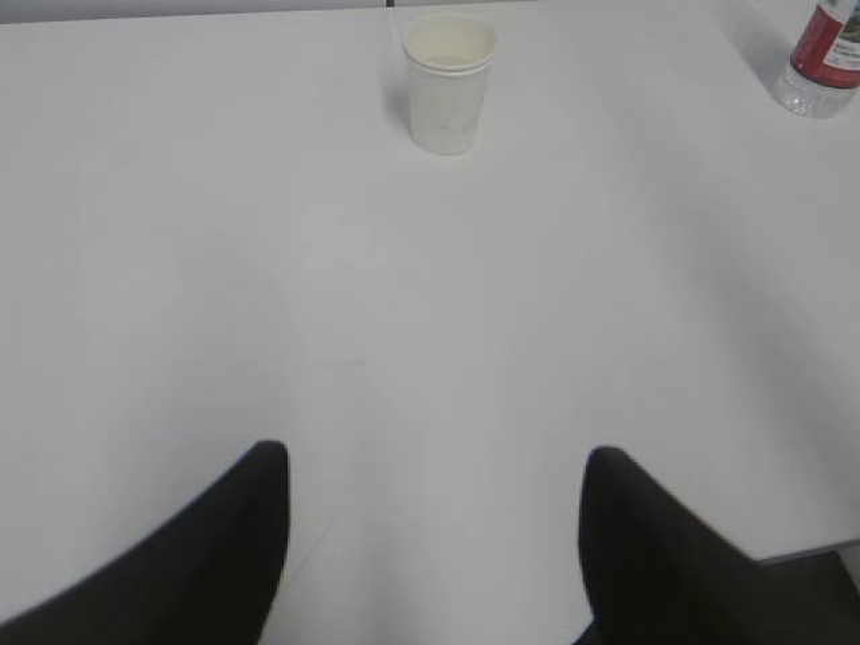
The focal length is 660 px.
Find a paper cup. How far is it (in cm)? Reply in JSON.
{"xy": [450, 81], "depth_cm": 46.6}
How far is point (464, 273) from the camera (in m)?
0.452
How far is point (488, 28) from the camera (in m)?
0.501
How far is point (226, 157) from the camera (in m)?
0.515
